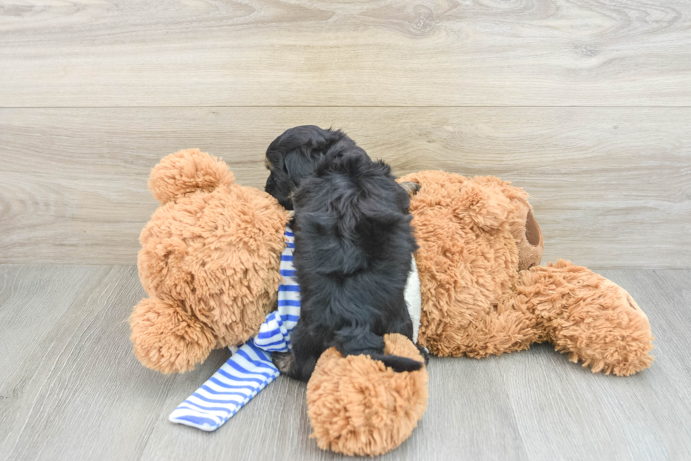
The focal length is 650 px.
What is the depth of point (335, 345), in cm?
63.1
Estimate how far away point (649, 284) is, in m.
0.91
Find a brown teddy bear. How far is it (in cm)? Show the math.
Pixel: (454, 280)
Opposite edges: (140, 270), (644, 319)
Span in pixels = sqrt((644 - 140)^2 + (319 - 270)^2) = 506 px
Actual span: about 54.0 cm
Depth = focal length * actual span / span in pixels = 650 * 54.0 / 506 = 69.4 cm
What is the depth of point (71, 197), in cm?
92.8
